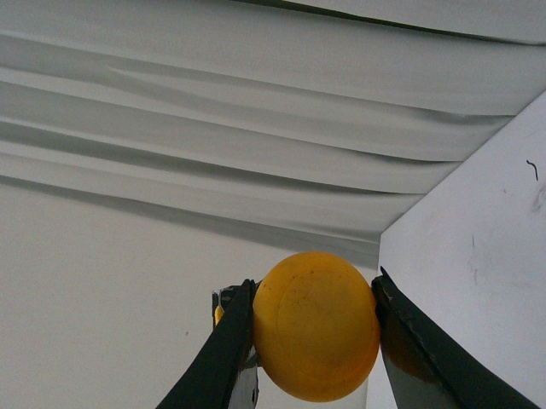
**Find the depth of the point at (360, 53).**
Approx. 34.7 centimeters.

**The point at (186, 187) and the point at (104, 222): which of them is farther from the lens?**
The point at (104, 222).

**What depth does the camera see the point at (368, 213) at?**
Approx. 73.8 centimeters.

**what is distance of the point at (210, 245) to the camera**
Approx. 85.7 centimeters.

